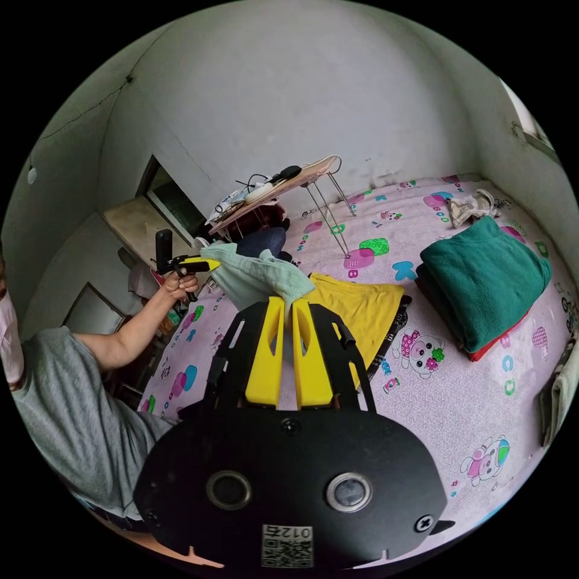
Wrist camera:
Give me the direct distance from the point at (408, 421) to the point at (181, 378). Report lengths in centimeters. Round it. 127 cm
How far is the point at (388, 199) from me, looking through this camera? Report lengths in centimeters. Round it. 113 cm
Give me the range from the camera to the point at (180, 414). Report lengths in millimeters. 685 mm
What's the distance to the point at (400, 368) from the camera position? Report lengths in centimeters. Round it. 45 cm
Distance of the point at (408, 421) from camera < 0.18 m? no
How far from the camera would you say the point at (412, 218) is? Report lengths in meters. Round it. 0.86 m
